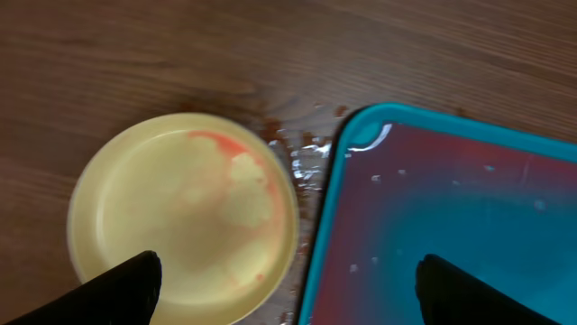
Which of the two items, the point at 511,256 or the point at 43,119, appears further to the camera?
the point at 511,256

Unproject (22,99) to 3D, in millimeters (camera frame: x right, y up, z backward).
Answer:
(-241, 57, -260)

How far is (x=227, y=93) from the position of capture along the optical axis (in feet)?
0.907

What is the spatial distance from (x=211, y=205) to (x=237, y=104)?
0.098m

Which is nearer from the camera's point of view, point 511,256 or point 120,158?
point 120,158

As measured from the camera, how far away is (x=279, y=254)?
0.270 meters

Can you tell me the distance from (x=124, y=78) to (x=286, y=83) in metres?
0.149

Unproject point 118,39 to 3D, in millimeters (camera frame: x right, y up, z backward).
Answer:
(-158, 114, -265)

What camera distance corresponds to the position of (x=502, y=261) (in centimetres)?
30.6

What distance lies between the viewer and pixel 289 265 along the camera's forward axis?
28.8 cm

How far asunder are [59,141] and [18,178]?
1.95 inches

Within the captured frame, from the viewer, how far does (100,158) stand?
24.3 cm

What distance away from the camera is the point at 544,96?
0.305 meters

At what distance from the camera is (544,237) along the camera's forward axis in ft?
1.014

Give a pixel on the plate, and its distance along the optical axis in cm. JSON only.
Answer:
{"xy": [181, 217], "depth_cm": 27.1}

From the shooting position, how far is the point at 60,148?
0.868 ft

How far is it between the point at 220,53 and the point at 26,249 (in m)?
0.253
